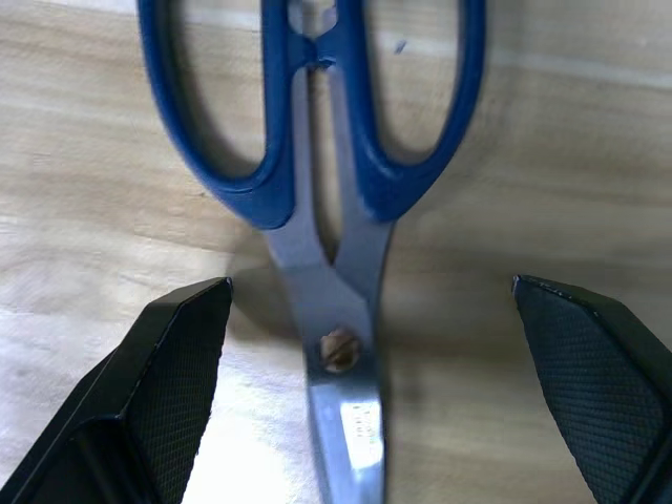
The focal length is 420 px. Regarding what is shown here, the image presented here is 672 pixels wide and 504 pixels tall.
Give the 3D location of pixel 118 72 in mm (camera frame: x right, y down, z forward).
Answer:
(-56, -47, 104)

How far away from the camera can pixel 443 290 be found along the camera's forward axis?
102mm

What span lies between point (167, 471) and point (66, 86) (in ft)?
0.319

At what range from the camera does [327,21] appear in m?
0.100

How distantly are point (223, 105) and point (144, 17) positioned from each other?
1.08 inches

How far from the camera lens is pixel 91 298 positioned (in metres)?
0.106

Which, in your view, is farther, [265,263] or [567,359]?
[265,263]

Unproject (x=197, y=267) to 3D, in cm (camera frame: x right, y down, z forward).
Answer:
(-3.5, 0.3, 10.5)

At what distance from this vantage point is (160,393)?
0.066m

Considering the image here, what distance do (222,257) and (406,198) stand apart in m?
0.048

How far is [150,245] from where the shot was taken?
0.105m

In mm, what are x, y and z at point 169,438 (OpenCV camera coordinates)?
(-28, 31, 68)

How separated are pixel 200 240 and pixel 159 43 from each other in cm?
5.0

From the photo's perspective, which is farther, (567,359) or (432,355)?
(432,355)

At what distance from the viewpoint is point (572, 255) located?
104 millimetres

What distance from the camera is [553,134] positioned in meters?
0.103

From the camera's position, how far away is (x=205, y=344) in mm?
83

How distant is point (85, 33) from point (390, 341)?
0.362ft

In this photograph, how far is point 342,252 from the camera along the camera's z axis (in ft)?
0.329

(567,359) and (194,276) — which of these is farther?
(194,276)

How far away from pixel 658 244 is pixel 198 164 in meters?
0.117
